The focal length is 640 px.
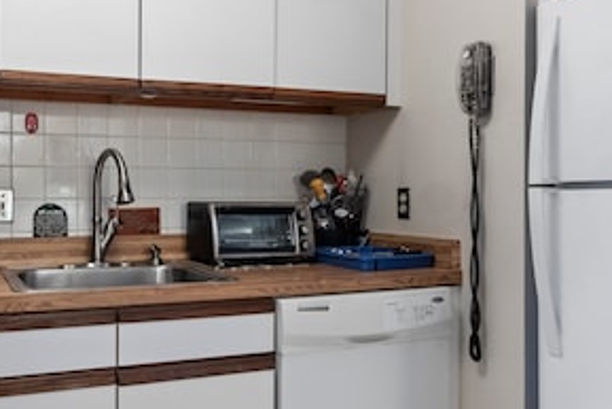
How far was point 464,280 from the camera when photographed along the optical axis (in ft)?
7.18

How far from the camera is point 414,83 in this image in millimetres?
2383

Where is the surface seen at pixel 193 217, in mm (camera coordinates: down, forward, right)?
(47, 2312, -420)

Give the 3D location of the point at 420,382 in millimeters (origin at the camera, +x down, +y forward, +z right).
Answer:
(566, 2137, 345)

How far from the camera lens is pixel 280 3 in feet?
7.17

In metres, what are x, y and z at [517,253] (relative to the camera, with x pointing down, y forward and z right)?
(0.14, 1.99, 0.59)

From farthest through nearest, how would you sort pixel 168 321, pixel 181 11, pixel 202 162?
pixel 202 162, pixel 181 11, pixel 168 321

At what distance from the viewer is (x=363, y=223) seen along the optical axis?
265 centimetres

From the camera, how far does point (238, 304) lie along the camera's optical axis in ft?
5.96

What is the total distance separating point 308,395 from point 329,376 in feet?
0.29

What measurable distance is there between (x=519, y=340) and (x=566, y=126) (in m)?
0.63

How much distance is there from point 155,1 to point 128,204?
2.35 feet

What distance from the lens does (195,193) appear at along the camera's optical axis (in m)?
2.42

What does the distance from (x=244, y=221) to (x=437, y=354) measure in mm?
769

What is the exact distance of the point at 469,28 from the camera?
2.15m

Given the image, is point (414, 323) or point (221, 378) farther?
point (414, 323)

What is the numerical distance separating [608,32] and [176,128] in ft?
4.55

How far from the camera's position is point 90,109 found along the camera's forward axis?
220cm

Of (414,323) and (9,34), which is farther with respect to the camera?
(414,323)

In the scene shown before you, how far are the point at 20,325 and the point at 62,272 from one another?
1.81ft

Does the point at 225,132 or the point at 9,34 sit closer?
the point at 9,34

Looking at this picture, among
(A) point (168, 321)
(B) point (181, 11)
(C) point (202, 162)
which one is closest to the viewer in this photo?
(A) point (168, 321)

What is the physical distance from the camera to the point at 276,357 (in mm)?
1878
